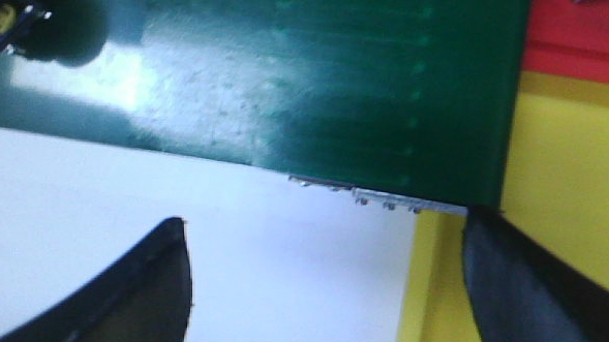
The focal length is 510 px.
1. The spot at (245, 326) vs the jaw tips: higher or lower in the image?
lower
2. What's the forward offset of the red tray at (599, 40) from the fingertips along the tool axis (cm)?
22.5 cm
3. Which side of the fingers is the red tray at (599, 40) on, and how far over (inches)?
right: 6.8 in
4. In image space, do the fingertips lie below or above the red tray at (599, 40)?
below
